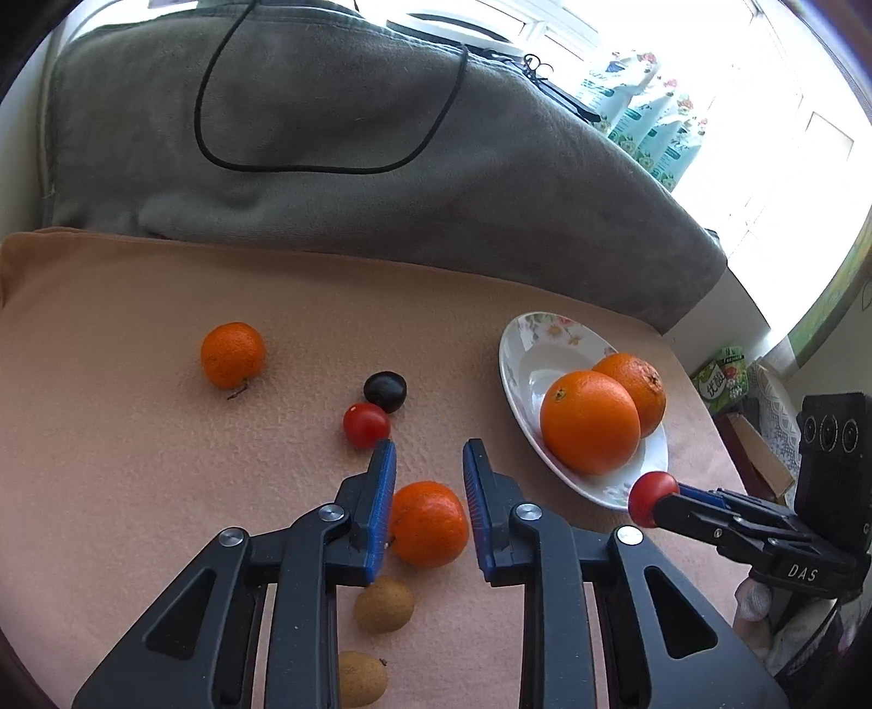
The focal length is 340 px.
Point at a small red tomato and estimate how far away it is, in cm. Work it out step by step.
Position in the image: (366, 426)
Edge pixels: (346, 439), (384, 411)
Size in pixels = √((384 - 346)² + (439 - 411)²) = 47 px
Physical size ≈ 2.4 cm
Depth = focal length · physical size / size in pixels = 340 · 2.4 / 47 = 17.4 cm
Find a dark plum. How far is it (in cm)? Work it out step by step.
Position in the image: (384, 392)
Edge pixels: (368, 378), (404, 401)
Size in pixels = √((404 - 368)² + (401 - 378)²) = 43 px
Physical size ≈ 2.4 cm
Depth = focal length · physical size / size in pixels = 340 · 2.4 / 43 = 19.0 cm
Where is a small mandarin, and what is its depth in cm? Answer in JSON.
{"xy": [428, 523], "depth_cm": 12.5}
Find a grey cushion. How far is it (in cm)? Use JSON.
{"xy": [326, 156], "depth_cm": 18.8}
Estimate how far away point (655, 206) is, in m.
0.27
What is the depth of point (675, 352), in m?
0.57
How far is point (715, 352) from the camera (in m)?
0.63
